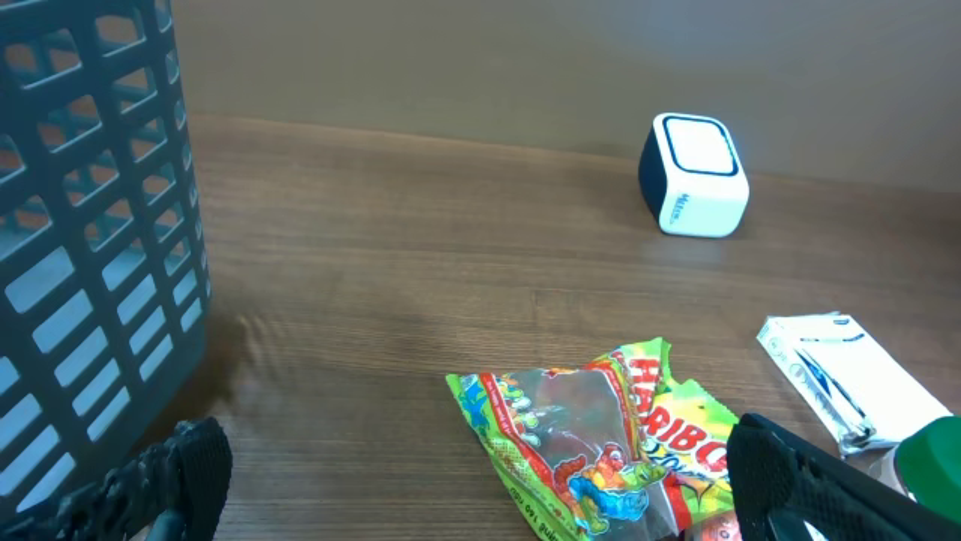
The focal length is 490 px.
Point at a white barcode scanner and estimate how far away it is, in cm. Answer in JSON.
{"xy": [695, 190], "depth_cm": 48.4}
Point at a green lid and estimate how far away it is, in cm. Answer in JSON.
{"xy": [928, 451], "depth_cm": 24.8}
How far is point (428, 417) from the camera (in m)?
0.31
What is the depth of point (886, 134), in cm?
62.2
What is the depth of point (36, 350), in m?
0.18
